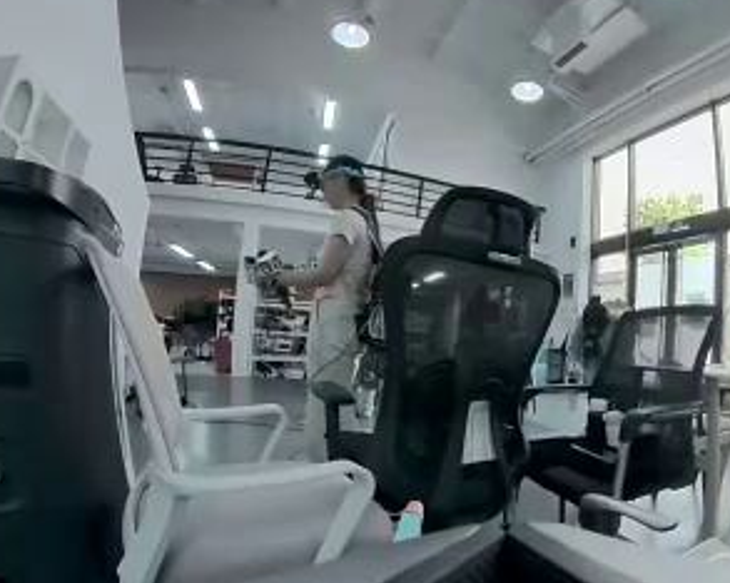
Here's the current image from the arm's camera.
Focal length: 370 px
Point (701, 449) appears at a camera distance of 3ft.
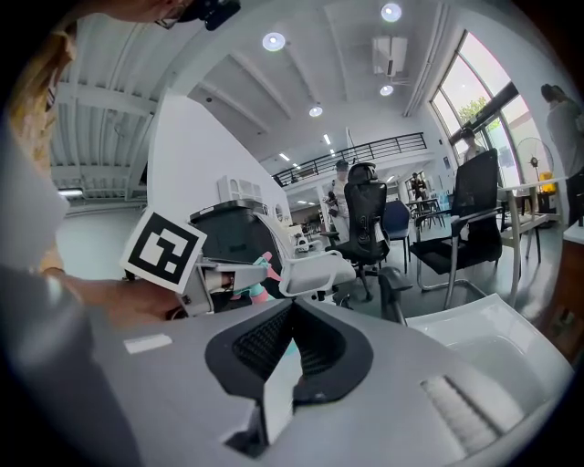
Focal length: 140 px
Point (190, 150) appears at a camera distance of 6ft.
